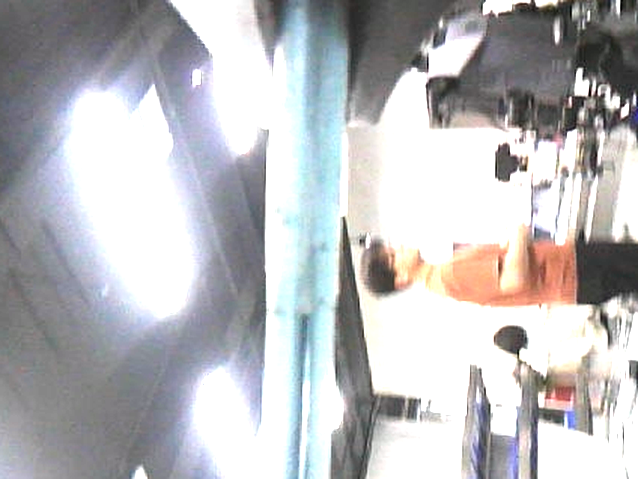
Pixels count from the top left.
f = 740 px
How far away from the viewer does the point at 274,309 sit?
9.5 centimetres
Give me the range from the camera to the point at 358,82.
9.7 centimetres
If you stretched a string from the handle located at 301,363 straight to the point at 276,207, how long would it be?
2.0 centimetres
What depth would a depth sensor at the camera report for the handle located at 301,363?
9.5 centimetres
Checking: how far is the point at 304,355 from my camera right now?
9.5 centimetres
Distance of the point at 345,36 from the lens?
8.7 centimetres
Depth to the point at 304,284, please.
9.5 centimetres
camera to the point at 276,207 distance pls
9.3 centimetres
